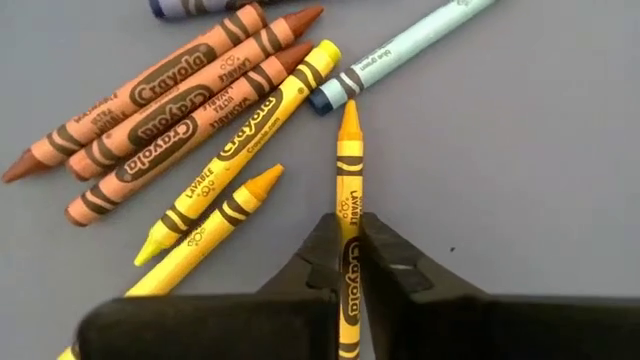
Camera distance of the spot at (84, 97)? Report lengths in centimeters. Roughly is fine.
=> 10cm
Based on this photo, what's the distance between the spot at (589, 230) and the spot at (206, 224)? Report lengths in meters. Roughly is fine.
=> 0.14m
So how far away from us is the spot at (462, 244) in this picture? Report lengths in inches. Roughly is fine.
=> 5in
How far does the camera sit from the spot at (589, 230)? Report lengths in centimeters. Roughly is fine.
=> 12cm
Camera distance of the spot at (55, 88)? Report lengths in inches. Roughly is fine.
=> 4in
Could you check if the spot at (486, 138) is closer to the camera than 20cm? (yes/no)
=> Yes
